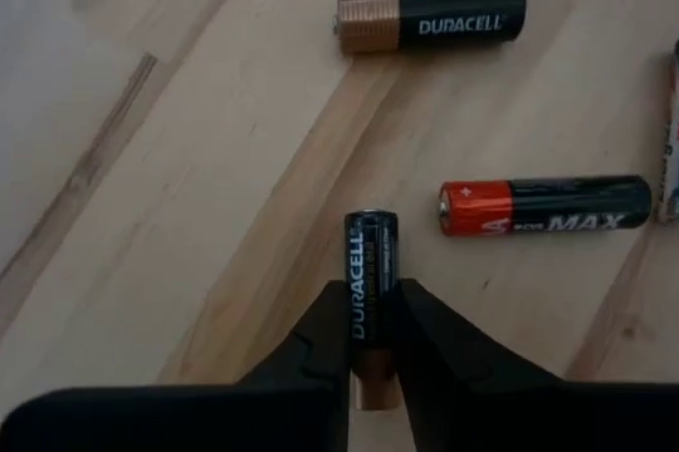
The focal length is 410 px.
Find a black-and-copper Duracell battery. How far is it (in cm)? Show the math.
Location: (371, 225)
Endpoints: (371, 210), (374, 409)
Apparent size = √((374 - 371)² + (409 - 210)²) = 199 px
Real size ≈ 4.8 cm
Distance = focal length × real size / apparent size = 410 × 4.8 / 199 = 9.9 cm
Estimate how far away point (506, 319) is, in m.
0.108
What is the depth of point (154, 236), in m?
0.112
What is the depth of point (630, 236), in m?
0.108
